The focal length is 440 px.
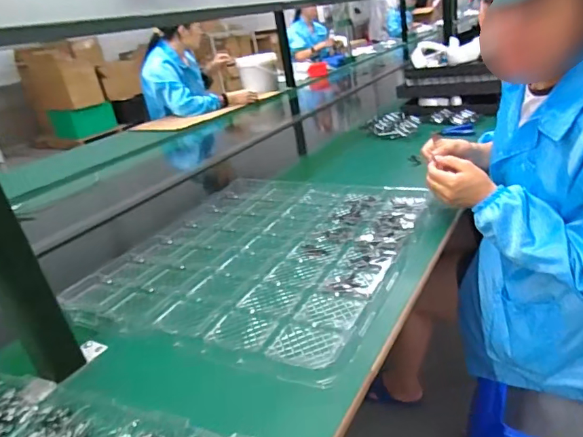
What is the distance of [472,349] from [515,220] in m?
0.395

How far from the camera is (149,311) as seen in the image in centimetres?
64.7

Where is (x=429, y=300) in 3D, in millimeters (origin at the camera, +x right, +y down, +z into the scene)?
(364, 218, 1132)

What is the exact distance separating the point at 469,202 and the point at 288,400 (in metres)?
0.435

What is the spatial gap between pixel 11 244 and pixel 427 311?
93.8 centimetres

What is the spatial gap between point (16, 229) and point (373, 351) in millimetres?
415

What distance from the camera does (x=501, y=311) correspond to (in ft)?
2.678

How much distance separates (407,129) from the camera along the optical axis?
48.77 inches

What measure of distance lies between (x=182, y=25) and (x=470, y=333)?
1.824m

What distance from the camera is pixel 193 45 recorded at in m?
2.150

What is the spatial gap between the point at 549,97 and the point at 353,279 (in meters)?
0.402

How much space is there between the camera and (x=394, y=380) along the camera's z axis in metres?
1.242

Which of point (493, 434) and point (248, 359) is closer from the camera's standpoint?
point (248, 359)

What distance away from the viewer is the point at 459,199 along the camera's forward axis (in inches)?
27.74

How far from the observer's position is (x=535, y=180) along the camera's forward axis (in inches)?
26.37

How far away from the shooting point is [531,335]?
2.600ft

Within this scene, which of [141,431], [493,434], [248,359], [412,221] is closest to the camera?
[141,431]

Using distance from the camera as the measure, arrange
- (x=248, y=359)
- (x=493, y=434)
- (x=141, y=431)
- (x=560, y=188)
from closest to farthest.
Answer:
1. (x=141, y=431)
2. (x=248, y=359)
3. (x=560, y=188)
4. (x=493, y=434)

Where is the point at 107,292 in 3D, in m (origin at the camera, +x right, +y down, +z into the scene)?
(-0.286, 0.117, 0.722)

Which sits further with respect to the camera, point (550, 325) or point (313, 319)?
point (550, 325)

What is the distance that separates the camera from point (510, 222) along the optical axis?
2.202 ft

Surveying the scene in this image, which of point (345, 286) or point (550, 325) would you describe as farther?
point (550, 325)

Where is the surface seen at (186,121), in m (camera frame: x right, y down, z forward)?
(-0.494, -0.463, 2.186)
